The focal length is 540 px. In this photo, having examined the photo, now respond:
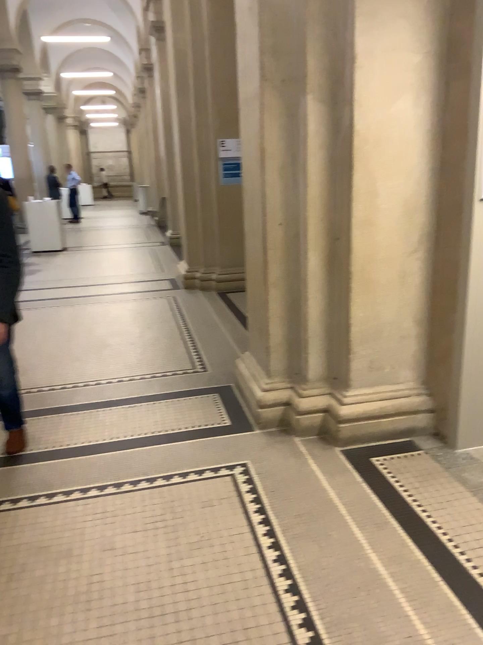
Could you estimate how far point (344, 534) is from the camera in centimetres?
224

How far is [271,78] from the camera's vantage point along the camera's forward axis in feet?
8.96

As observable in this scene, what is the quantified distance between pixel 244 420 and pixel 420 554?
1404 millimetres

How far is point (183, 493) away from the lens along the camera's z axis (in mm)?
2564

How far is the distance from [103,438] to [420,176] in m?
2.26

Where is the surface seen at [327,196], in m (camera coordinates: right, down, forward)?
(0.43, -0.64, 2.75)

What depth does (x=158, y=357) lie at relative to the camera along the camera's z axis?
4.38 metres

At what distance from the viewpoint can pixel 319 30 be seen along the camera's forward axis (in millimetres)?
2580

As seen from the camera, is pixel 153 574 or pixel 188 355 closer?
pixel 153 574

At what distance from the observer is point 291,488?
2.56 m

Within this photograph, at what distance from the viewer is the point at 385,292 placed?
2.85m

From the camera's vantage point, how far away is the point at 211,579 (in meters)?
2.02

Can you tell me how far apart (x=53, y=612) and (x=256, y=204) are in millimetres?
2103

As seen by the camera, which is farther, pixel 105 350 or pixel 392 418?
pixel 105 350

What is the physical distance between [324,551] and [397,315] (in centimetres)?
132

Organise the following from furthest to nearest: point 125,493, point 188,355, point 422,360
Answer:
point 188,355 → point 422,360 → point 125,493

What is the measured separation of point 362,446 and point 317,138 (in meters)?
1.63

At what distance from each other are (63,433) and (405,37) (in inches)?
110

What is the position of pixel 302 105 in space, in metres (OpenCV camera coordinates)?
(0.30, -1.08, 2.70)

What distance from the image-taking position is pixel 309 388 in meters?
3.06

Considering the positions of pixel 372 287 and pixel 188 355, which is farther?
pixel 188 355

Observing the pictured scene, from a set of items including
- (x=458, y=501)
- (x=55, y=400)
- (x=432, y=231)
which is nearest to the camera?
(x=458, y=501)

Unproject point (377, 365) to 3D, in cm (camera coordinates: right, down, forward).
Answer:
(74, 25, 296)
